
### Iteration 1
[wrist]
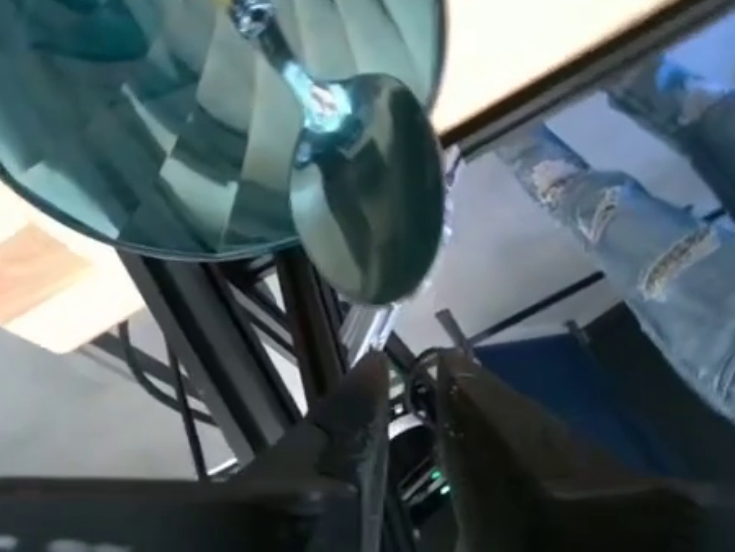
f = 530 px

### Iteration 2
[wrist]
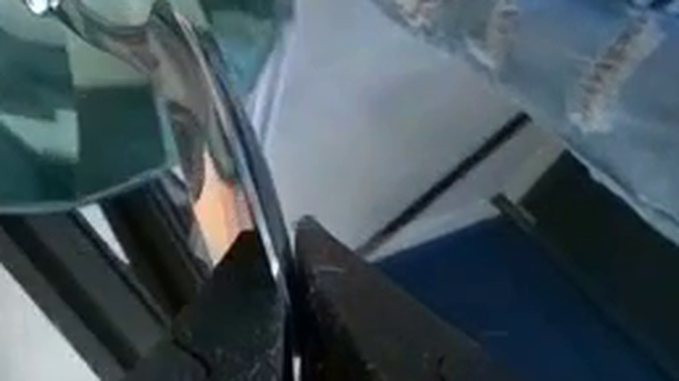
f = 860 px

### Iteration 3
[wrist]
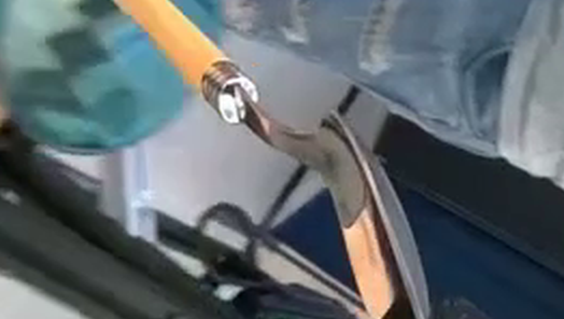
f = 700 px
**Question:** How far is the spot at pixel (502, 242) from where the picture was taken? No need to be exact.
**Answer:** approx. 2.2 meters

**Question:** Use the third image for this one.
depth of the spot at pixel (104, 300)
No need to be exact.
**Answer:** approx. 0.3 meters

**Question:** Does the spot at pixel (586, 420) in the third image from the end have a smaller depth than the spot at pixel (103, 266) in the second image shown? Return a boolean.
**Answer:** false

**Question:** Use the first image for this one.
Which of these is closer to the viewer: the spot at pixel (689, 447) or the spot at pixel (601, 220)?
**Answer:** the spot at pixel (601, 220)

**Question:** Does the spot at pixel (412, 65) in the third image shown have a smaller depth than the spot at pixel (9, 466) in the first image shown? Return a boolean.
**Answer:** true

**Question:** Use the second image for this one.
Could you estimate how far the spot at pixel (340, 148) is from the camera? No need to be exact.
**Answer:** approx. 1.9 meters

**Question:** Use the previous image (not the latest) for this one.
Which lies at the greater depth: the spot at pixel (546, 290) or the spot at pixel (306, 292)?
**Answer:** the spot at pixel (546, 290)

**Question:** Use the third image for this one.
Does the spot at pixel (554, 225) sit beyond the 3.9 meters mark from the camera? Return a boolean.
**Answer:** false

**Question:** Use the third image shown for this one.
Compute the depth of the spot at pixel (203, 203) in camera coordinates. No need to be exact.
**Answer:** approx. 2.0 meters

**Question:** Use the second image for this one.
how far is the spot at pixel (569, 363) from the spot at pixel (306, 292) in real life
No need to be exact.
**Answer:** approx. 2.1 meters

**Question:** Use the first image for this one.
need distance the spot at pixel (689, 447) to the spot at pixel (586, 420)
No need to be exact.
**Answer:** approx. 0.3 meters

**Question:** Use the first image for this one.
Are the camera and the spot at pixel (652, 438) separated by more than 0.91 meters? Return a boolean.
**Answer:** true

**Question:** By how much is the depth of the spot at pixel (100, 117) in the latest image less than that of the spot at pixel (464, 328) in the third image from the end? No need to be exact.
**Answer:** 1.8 meters

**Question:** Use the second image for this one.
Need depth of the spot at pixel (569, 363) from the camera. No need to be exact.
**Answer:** approx. 2.1 meters

